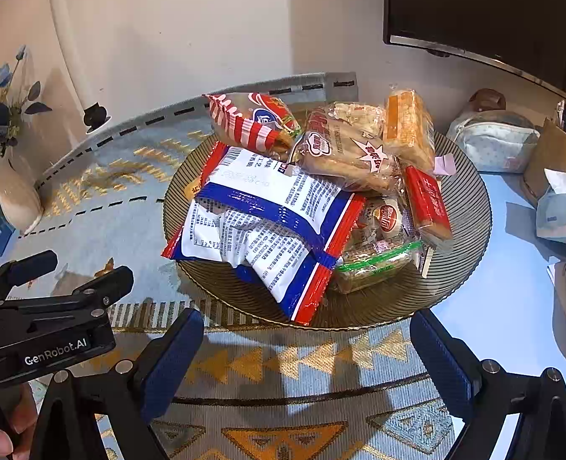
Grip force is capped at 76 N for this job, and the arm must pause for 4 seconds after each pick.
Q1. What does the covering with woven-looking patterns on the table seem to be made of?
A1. Fabric

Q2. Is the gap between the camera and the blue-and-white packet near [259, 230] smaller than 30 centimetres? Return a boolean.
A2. true

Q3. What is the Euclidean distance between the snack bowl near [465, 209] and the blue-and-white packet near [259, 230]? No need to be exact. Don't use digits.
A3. sixteen centimetres

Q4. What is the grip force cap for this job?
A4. The grip force is capped at 76 N.

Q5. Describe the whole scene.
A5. A round bowl piled with packaged snacks sits on a table covered by a patterned cloth. A vase stands at the left, part of a dark screen shows at the upper right, and a few other items lie along the right side. A gripper's fingers reach in from the bottom of the view.

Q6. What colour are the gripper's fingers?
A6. Black

